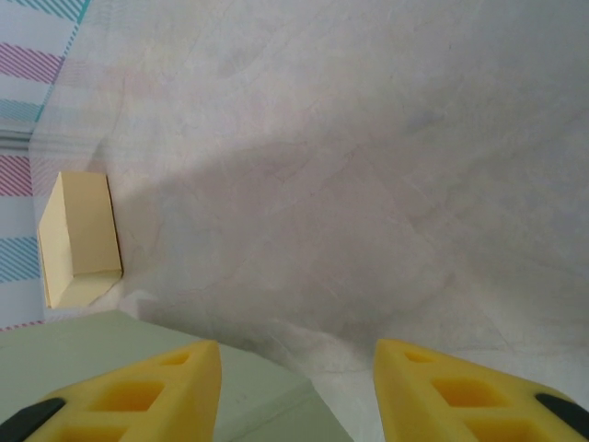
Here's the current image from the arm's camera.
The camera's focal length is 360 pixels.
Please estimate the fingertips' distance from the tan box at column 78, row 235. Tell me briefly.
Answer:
Estimated at 30.3 cm.
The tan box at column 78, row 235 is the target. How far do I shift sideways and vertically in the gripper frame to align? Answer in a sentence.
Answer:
It's 19.4 cm to the left and 8.2 cm down.
